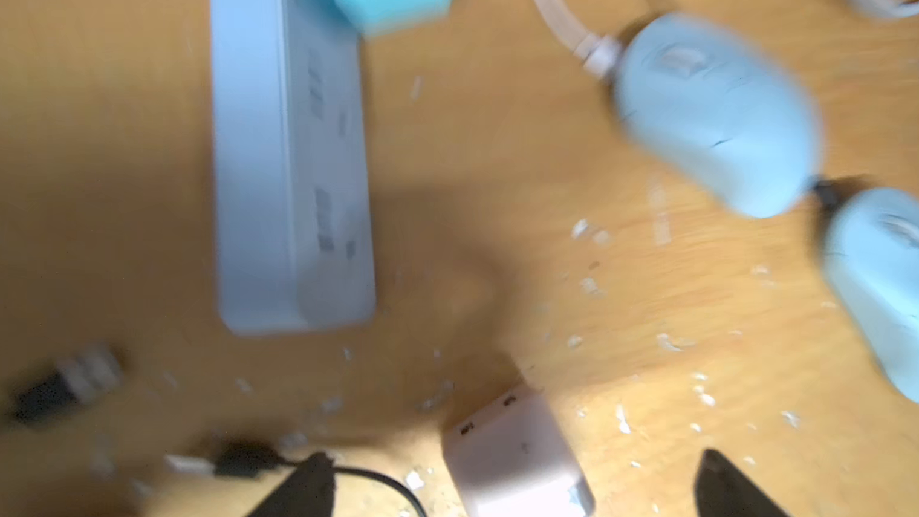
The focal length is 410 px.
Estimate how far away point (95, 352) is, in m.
0.13
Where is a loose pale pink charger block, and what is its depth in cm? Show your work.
Position in the image: (514, 476)
Endpoints: (465, 508), (573, 451)
Size in the image = √((573 - 465)² + (508 - 451)²) = 122 px
Physical size ≈ 4.0 cm
Distance = focal length · physical size / size in the image = 410 · 4.0 / 122 = 13.4 cm
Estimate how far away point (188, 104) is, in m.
0.15
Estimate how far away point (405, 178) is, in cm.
16.1
